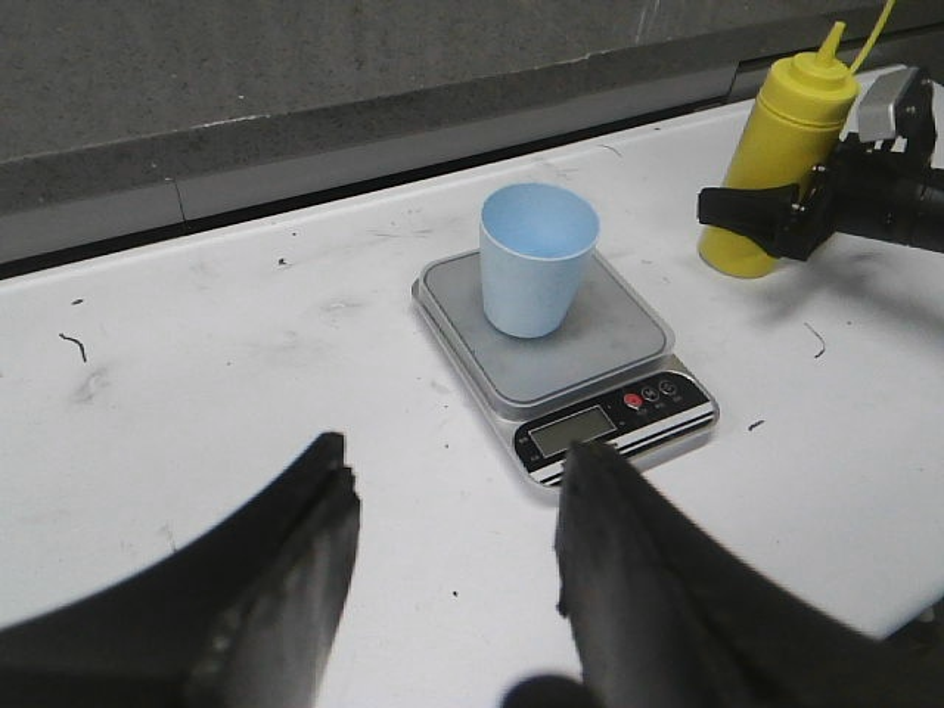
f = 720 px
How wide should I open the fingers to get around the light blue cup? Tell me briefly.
To fit around the light blue cup, the fingers should spread 65 millimeters.

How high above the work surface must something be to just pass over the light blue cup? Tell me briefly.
The top of the light blue cup is 122 millimeters above the work surface.

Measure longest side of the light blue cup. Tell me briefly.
The real-world length of the light blue cup comes to approximately 100 millimeters.

